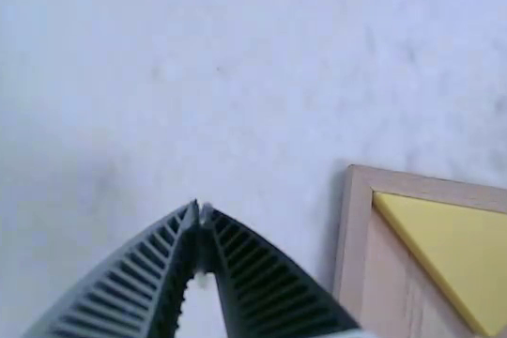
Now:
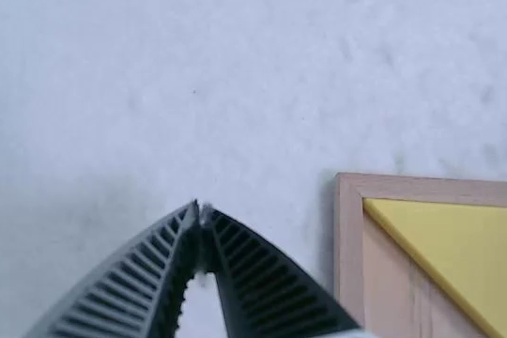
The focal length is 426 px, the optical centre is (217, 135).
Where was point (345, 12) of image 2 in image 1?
[376, 6]
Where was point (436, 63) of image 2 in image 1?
[458, 67]
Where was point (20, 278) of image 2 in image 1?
[36, 234]
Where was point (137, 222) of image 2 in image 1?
[153, 192]
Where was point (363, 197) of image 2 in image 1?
[374, 190]
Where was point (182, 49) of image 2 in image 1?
[211, 26]
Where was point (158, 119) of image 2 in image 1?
[181, 94]
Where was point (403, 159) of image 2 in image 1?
[414, 157]
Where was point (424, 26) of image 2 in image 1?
[451, 29]
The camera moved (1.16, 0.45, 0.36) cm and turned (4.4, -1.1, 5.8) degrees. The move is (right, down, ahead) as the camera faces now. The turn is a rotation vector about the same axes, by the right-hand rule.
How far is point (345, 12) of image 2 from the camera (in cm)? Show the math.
Same point in image 1: (376, 6)
Lens distortion: small
Corrected for the turn = (376, 6) rotated by (-4.4, 1.1, -5.8) degrees = (370, 25)
Parallax in x = 370 - 345 = 25 px
Pixels from centre = 370 - 217 = 153 px
Depth = (focal length * move right - pixels from centre * move ahead) / parallax = (426 * 1.16 - 153 * 0.36) / 25 = (494.16 - 55.08) / 25 = 439.08 / 25 = 17.6 cm
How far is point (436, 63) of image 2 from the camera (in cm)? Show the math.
Same point in image 1: (458, 67)
Lens distortion: small
Corrected for the turn = (458, 67) rotated by (-4.4, 1.1, -5.8) degrees = (460, 75)
Parallax in x = 460 - 436 = 24 px
Pixels from centre = 460 - 217 = 243 px
Depth = (focal length * move right - pixels from centre * move ahead) / parallax = (426 * 1.16 - 243 * 0.36) / 24 = (494.16 - 87.48) / 24 = 406.68 / 24 = 16.9 cm
